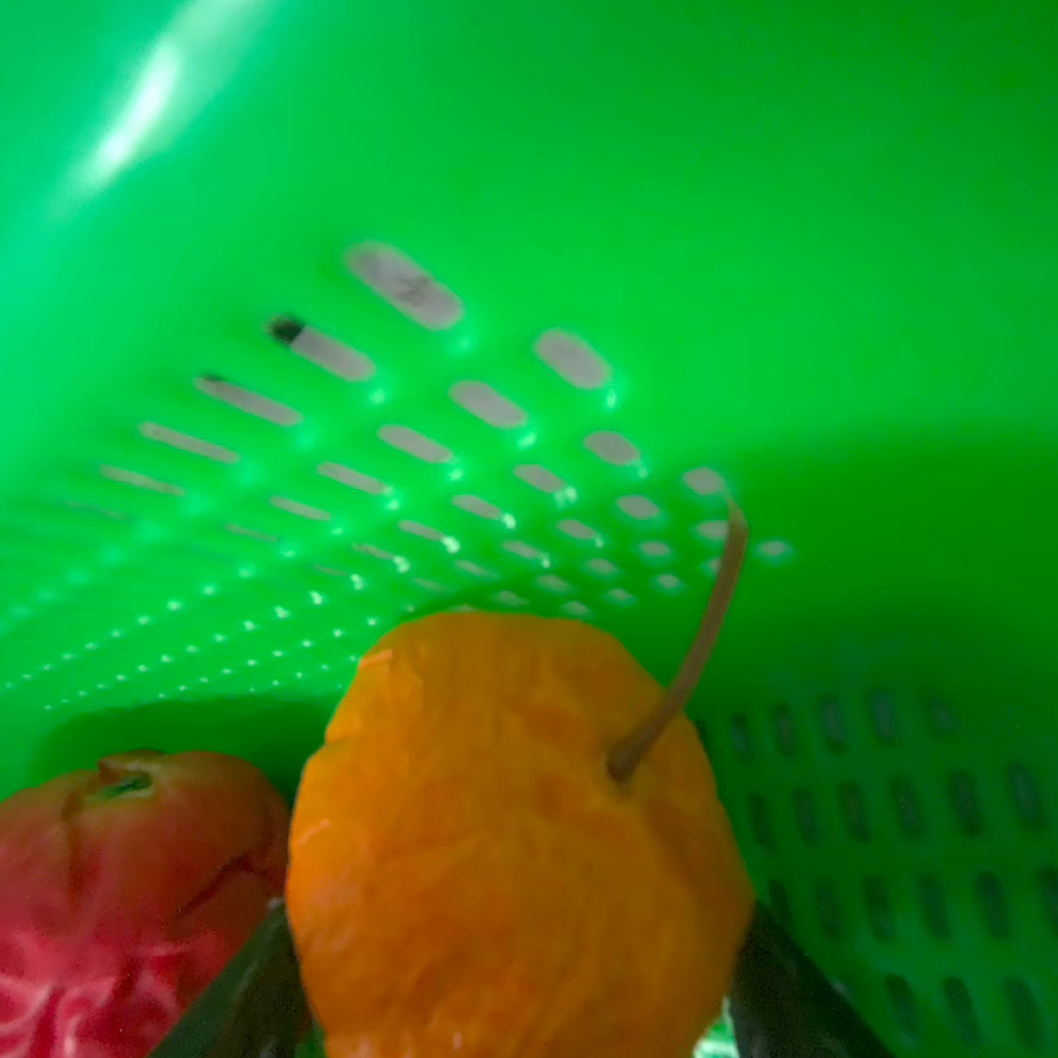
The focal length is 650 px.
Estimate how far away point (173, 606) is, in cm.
8.5
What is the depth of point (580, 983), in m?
0.066
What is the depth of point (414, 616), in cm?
8.9
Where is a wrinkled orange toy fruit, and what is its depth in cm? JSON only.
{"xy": [521, 904], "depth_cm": 6.7}
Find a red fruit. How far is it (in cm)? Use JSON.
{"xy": [97, 896], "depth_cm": 10.4}
